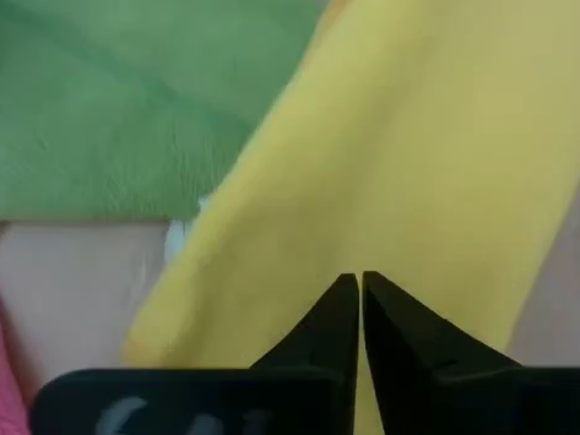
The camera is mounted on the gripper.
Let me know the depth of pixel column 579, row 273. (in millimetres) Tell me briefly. Maybe 133 millimetres.
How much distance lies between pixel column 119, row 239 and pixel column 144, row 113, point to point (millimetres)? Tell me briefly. Best guess: 44 millimetres.
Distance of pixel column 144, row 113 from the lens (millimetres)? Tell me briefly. Looks like 137 millimetres.
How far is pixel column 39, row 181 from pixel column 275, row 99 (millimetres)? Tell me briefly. It's about 80 millimetres.
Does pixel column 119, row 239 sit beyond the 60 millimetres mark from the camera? Yes
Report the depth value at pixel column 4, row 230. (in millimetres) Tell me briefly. That's 142 millimetres.
